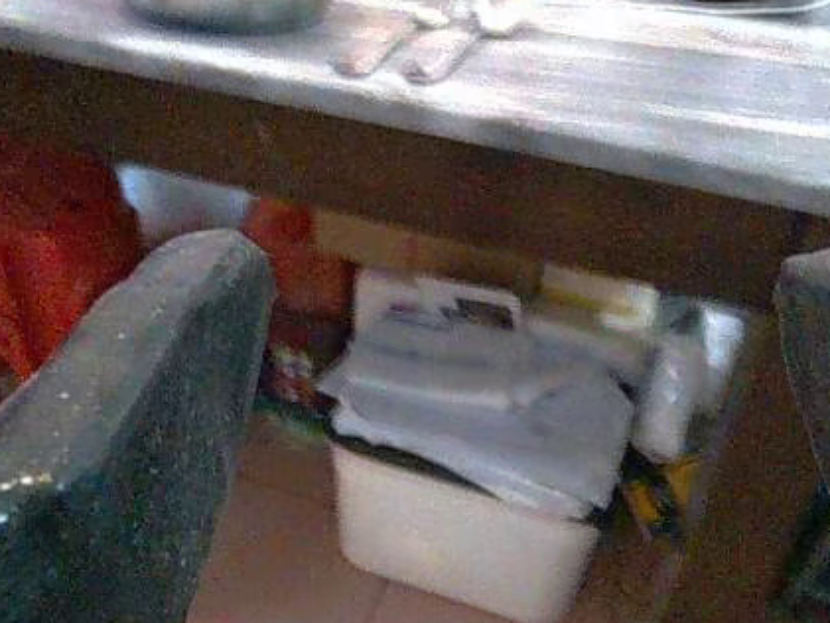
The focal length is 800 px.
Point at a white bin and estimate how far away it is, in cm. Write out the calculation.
Pixel: (460, 531)
Edge pixels: (336, 502), (580, 581)
Size in the image = sqrt((580 - 336)^2 + (581 - 502)^2) = 256 px
True size: about 29.8 cm
Distance = focal length * true size / size in the image = 800 * 29.8 / 256 = 93.1 cm
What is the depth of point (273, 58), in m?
0.460
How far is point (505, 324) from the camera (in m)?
1.005
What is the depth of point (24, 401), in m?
0.064
